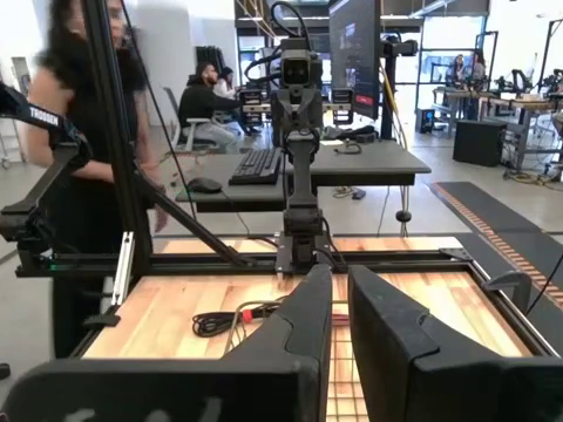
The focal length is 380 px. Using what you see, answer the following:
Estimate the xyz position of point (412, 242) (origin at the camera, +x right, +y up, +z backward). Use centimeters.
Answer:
(33.6, -8.0, -96.1)

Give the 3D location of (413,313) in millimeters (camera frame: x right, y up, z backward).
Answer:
(26, -20, -73)

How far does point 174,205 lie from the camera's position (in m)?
0.811

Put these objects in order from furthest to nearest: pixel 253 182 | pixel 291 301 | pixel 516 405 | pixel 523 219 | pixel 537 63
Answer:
pixel 537 63 > pixel 523 219 > pixel 253 182 > pixel 291 301 > pixel 516 405

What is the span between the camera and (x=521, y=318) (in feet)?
2.121

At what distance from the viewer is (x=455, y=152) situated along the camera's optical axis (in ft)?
17.395

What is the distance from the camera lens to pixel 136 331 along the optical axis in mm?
687

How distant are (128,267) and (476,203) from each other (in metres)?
3.639

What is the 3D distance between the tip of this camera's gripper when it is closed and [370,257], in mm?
801

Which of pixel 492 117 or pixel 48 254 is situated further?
pixel 492 117

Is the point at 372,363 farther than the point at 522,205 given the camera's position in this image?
No

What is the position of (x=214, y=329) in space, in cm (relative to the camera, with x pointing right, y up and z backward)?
(-11.7, -20.8, -67.4)

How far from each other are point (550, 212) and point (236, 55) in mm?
4342

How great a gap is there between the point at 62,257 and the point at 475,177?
4604mm

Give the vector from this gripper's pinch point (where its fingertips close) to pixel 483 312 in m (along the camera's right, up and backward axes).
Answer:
(0.361, -0.171, -0.580)

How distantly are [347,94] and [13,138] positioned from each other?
557.3cm

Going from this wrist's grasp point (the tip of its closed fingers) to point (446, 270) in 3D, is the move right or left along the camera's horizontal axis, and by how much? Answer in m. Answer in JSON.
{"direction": "right", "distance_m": 0.351}

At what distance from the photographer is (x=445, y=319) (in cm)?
67.6

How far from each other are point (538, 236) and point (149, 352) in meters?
3.240

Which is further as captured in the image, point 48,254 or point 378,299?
point 48,254

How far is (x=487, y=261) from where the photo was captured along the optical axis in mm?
2570

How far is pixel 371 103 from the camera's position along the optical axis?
1.089m

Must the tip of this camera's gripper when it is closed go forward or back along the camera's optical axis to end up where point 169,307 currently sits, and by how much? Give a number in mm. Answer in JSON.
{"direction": "forward", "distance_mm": 640}

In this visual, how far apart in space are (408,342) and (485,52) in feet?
20.249

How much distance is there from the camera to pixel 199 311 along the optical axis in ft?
2.410

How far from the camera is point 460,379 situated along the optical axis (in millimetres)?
50

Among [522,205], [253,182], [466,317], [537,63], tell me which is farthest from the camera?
[537,63]
